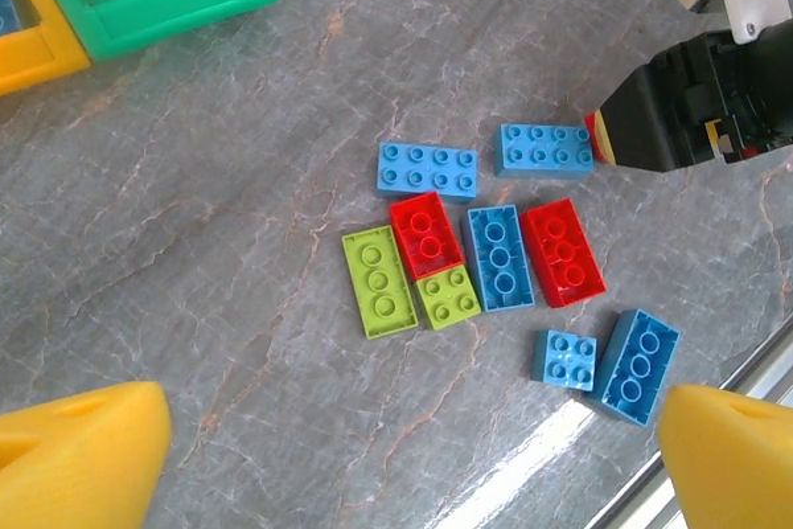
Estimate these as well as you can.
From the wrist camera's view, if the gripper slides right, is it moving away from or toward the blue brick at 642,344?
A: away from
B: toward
B
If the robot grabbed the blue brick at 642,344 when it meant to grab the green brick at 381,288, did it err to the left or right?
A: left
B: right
B
